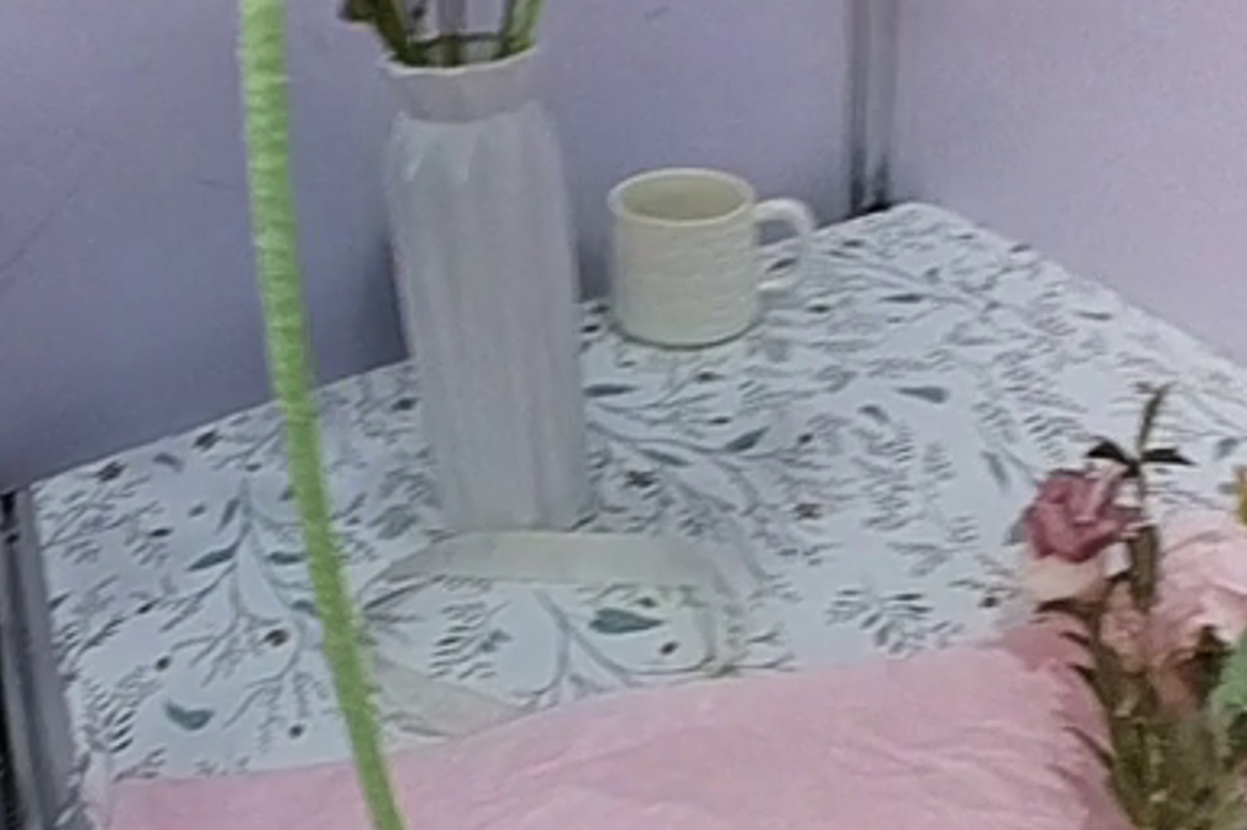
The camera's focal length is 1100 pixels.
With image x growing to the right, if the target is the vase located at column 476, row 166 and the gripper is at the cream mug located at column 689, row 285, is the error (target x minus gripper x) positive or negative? negative
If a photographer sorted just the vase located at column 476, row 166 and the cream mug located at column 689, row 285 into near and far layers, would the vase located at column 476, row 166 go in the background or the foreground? the foreground
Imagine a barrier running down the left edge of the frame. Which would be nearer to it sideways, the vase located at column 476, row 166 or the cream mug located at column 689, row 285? the vase
